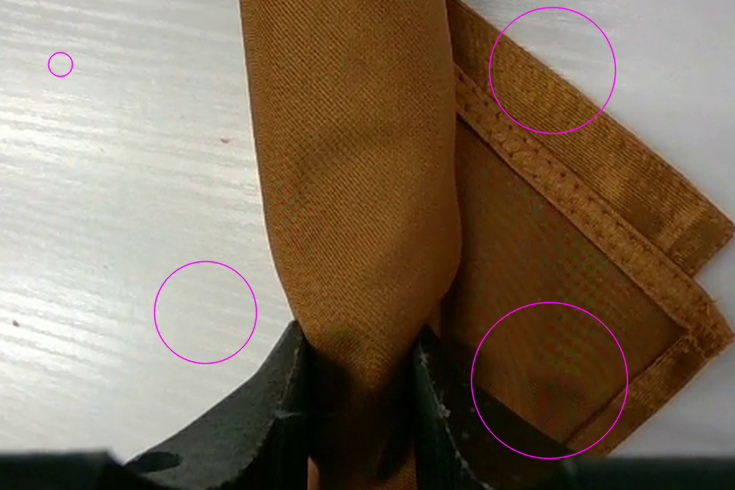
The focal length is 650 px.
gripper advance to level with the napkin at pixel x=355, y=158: 10 mm
